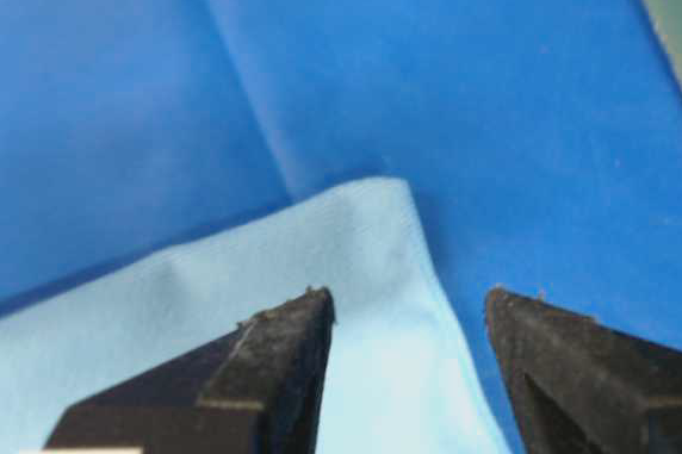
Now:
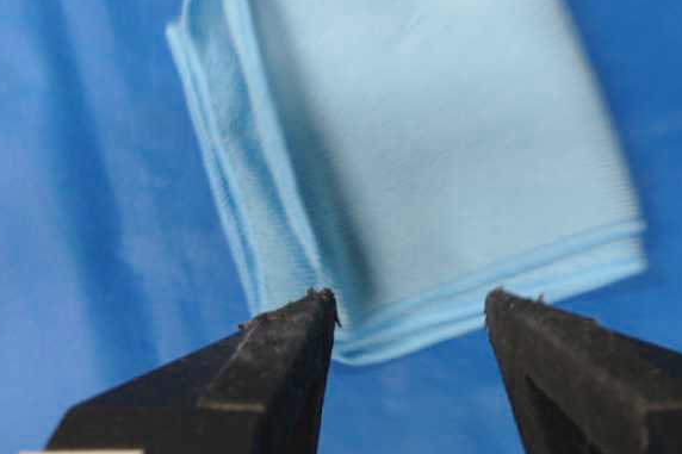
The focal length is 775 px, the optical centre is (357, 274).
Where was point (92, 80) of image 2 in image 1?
out of view
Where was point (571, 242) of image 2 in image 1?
out of view
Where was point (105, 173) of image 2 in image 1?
out of view
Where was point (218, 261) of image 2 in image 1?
out of view
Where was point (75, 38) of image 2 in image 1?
out of view
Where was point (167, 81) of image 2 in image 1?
out of view
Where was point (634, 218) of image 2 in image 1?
out of view
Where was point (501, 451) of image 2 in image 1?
out of view
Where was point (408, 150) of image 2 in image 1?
out of view
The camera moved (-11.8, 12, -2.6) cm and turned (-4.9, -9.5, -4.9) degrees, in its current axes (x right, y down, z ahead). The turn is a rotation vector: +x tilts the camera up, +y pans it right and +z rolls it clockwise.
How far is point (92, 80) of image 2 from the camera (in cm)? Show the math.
In image 1: out of view, so can't triangulate
Estimated depth: about 29.4 cm
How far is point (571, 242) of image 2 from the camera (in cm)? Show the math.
In image 1: out of view, so can't triangulate
Estimated depth: about 27.8 cm
